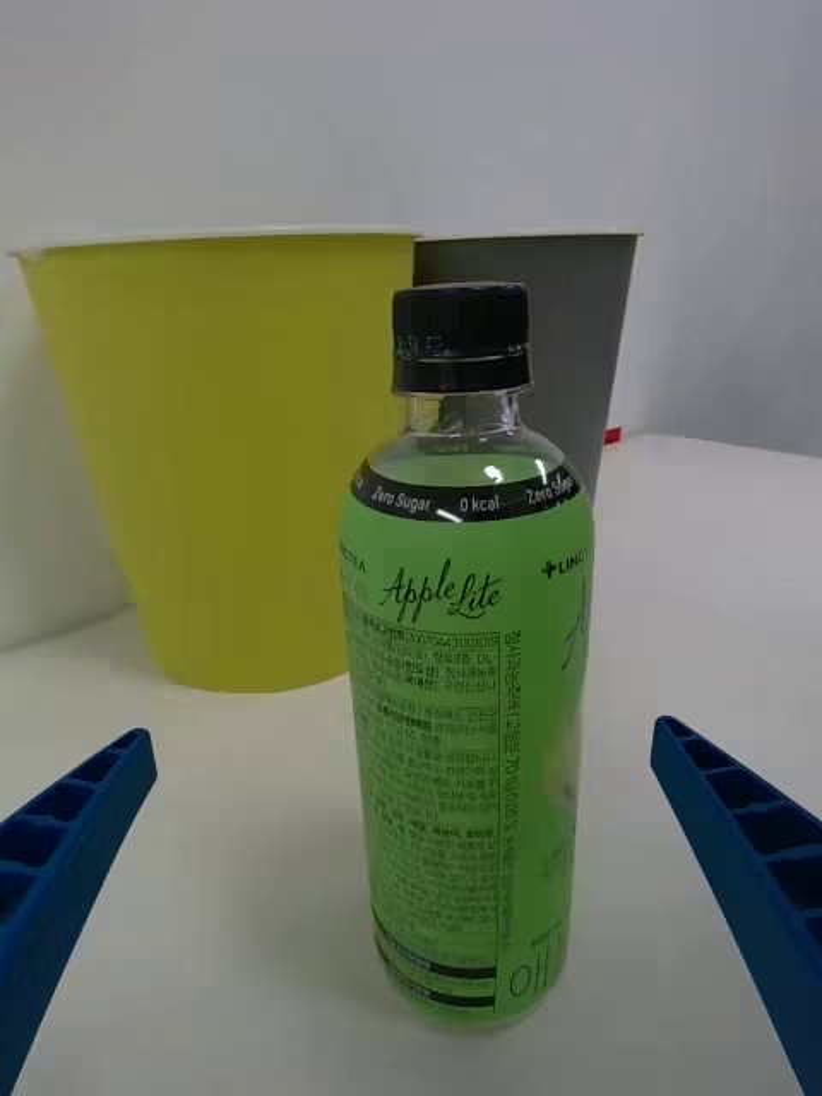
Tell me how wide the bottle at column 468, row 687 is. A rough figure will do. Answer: The true width of the bottle at column 468, row 687 is 6 centimeters.
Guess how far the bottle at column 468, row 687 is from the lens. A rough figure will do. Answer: From where the picture was taken, the bottle at column 468, row 687 is about 15 centimeters away.
